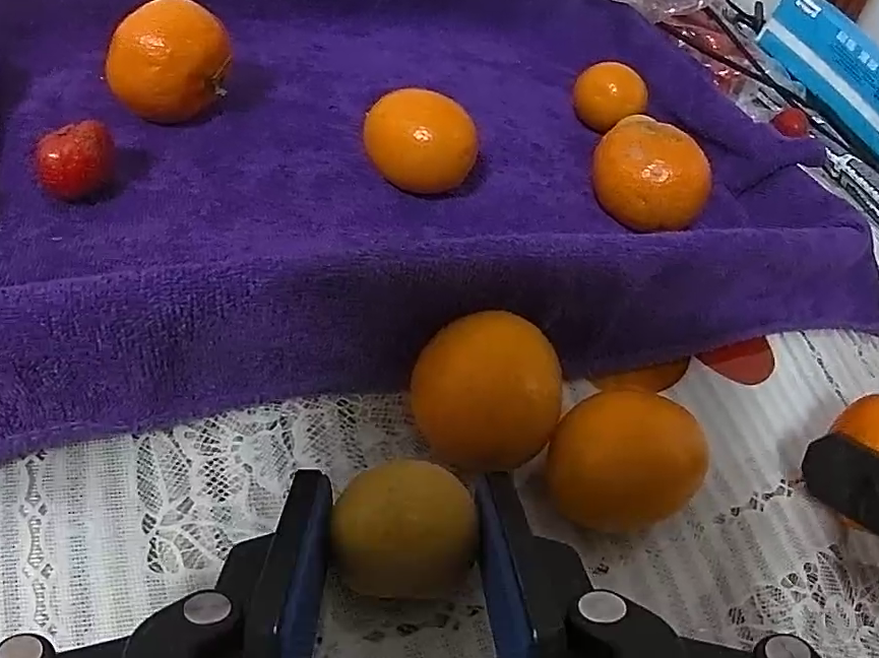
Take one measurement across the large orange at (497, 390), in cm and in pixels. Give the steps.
Real size ≈ 3.1 cm
Edge pixels: (411, 390), (561, 390)
Size in the image = 561 − 411 = 150 px
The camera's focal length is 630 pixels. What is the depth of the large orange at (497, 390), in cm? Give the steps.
Depth = focal length × real size / size in the image = 630 × 3.1 / 150 = 13.0 cm
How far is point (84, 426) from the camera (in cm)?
11.8
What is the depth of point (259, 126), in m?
0.202
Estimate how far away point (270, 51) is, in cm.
24.1
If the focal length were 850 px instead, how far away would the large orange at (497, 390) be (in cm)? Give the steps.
Depth = focal length × real size / size in the image = 850 × 3.1 / 150 = 17.6 cm
